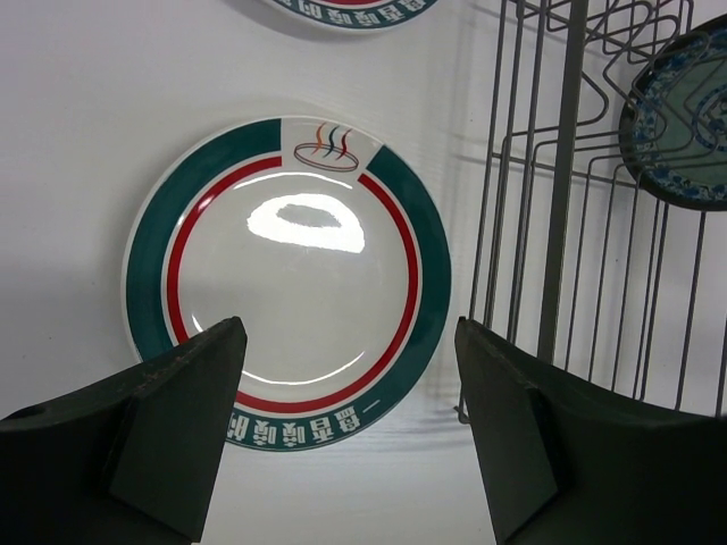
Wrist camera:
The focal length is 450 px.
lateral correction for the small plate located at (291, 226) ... left
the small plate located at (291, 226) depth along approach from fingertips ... 0.119 m
